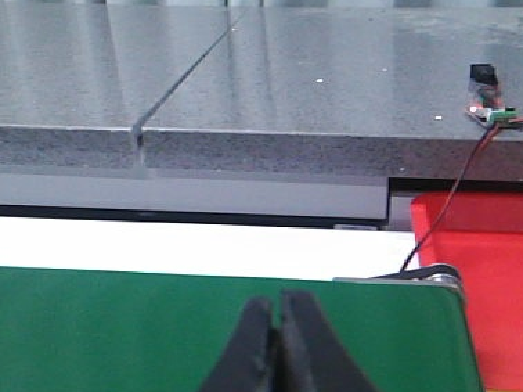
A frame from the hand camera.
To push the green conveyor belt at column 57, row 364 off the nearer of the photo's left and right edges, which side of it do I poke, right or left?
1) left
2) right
2)
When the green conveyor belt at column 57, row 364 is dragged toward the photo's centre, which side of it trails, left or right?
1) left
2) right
1)
